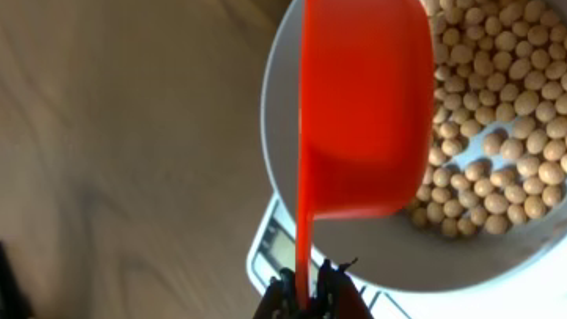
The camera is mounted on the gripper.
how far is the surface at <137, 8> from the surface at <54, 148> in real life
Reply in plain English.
~18.8 centimeters
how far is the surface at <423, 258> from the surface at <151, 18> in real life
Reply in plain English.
~32.4 centimeters
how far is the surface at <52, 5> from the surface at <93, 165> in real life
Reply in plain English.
~21.5 centimeters
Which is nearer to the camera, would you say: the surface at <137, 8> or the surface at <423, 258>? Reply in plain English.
The closer one is the surface at <423, 258>.
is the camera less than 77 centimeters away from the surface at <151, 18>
yes
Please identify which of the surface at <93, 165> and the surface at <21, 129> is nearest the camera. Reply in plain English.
The surface at <93, 165> is the nearer one.
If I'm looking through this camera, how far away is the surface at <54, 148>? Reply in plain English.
It's 52.8 centimeters away.
